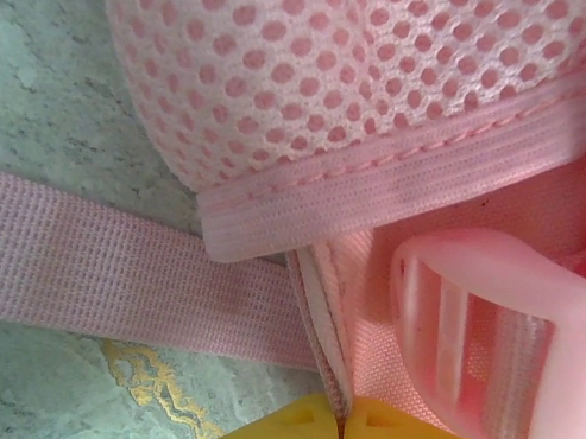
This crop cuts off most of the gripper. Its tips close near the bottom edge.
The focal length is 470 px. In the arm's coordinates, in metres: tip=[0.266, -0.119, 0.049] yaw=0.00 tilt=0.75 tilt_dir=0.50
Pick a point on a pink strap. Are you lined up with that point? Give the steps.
Pink strap: pixel (41, 256)
Spot straight below the gripper: (251, 370)
Gap right in the image ≈ -0.045 m
Gap up in the image ≈ 0.034 m
Image right, in the arm's axes = (cos(yaw), sin(yaw)) = (cos(0.00), sin(0.00)) = (1.000, 0.000)
Image up, in the arm's axes = (-sin(yaw), cos(yaw)) = (0.000, 1.000)
Move = gap right × image right + gap up × image up = -0.045 × (1.000, 0.000) + 0.034 × (0.000, 1.000) = (-0.045, 0.034) m
New position = tip + move = (0.266, -0.119) + (-0.045, 0.034) = (0.221, -0.085) m
Distance to move = √((-0.045)² + 0.034²) = 0.056 m
Lined up (within 0.02 m)? 0.056 ≥ 0.02, so no
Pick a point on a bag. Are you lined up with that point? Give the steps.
Bag: pixel (350, 112)
Spot straight below the gripper: (251, 370)
Gap right in the image ≈ -0.011 m (measured parallel to the ground, though from here the point appears right of the landing spot)
Gap up in the image ≈ 0.057 m
Image right, in the arm's axes = (cos(yaw), sin(yaw)) = (cos(0.00), sin(0.00)) = (1.000, 0.000)
Image up, in the arm's axes = (-sin(yaw), cos(yaw)) = (0.000, 1.000)
Move = gap right × image right + gap up × image up = -0.011 × (1.000, 0.000) + 0.057 × (0.000, 1.000) = (-0.011, 0.057) m
New position = tip + move = (0.266, -0.119) + (-0.011, 0.057) = (0.255, -0.062) m
Distance to move = √((-0.011)² + 0.057²) = 0.058 m
Lined up (within 0.02 m)? 0.058 ≥ 0.02, so no
